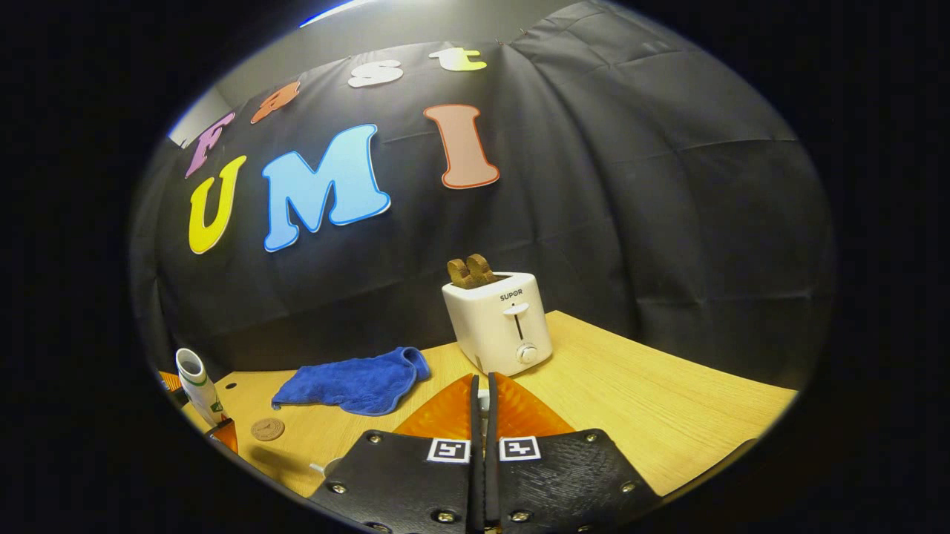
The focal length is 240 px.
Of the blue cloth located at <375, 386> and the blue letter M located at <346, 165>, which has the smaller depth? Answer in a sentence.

Comparing the blue cloth located at <375, 386> and the blue letter M located at <346, 165>, the smaller distance from the camera belongs to the blue cloth.

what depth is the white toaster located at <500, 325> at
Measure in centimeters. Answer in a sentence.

Relative to the camera, the white toaster located at <500, 325> sits at a depth of 31.6 centimetres.

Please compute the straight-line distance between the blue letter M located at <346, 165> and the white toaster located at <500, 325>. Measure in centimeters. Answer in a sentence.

The white toaster located at <500, 325> lies at a distance from the blue letter M located at <346, 165> of about 53.4 centimetres.

